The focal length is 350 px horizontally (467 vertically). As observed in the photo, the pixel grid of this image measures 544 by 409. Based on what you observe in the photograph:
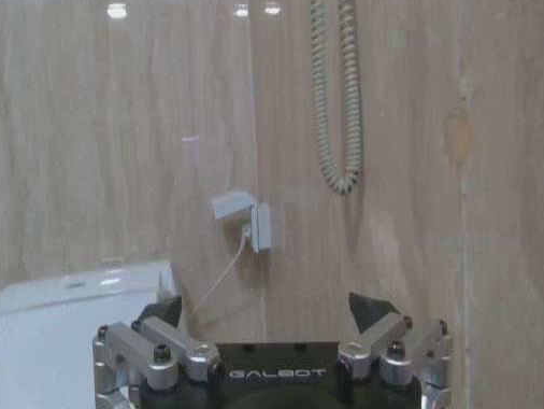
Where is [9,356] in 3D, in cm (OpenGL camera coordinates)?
(-51.8, -22.5, -64.9)

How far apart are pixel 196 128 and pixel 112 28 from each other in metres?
0.32

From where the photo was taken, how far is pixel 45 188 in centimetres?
91.7

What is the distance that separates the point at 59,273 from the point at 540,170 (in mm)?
1036

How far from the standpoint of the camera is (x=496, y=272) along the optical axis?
24.6 centimetres

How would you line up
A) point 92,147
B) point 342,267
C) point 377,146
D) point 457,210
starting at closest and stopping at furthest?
point 457,210 → point 377,146 → point 342,267 → point 92,147

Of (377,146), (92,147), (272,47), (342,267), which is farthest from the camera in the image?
(92,147)

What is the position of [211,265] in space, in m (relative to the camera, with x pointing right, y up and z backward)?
(-0.181, -0.134, -1.016)

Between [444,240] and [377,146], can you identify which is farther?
[377,146]

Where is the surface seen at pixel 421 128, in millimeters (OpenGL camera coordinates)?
(135, 51, -317)

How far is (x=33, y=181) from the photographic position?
2.987 feet

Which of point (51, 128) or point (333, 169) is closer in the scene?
point (333, 169)

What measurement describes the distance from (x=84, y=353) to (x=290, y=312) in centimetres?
42.8

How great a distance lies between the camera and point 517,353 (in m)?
0.23

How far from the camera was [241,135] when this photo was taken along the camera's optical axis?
1.04 m

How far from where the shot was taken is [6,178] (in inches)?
35.27

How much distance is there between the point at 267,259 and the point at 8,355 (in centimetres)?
60.4

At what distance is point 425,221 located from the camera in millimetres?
317

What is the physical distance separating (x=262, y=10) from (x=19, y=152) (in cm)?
72.1

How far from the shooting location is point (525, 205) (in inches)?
8.81

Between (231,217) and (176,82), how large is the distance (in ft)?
1.11

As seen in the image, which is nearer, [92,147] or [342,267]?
[342,267]

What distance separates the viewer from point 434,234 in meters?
0.31
